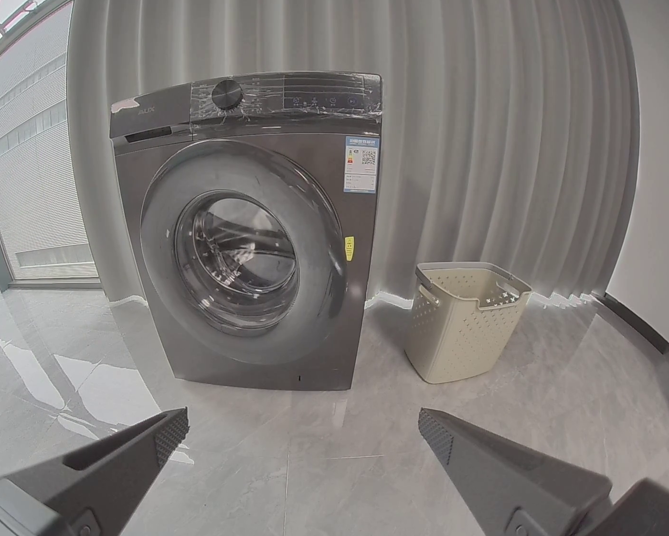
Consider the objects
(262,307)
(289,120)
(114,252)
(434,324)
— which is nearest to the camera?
(289,120)

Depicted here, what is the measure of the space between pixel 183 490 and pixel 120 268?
1.169 meters

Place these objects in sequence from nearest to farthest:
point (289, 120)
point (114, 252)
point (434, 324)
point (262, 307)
point (289, 120) → point (262, 307) → point (434, 324) → point (114, 252)

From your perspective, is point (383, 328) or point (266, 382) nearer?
point (266, 382)

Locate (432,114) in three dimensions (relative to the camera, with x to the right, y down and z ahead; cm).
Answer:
(43.4, -65.7, 95.7)

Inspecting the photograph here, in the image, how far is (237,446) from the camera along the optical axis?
52.5 cm

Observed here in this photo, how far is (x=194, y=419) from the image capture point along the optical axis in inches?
22.67

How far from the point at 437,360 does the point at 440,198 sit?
733 millimetres

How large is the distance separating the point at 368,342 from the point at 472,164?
0.912 m

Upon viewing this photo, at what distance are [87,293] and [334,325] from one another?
5.591 ft

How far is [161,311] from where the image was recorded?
57.1 centimetres

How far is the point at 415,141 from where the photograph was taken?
103.0 cm

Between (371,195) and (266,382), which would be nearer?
(371,195)

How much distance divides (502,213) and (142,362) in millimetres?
1775

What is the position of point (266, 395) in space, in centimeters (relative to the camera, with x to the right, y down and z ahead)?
(-20.7, 40.4, 70.3)

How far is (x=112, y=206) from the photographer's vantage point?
3.006ft

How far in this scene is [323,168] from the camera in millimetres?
475

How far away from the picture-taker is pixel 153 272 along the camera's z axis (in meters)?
0.521

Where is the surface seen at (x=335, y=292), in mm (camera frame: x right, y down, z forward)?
(3, 59, 590)

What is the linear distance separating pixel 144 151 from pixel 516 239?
161.4cm

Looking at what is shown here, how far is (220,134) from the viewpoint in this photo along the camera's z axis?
424 millimetres

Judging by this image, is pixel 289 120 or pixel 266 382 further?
pixel 266 382

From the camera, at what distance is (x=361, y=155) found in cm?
47.2
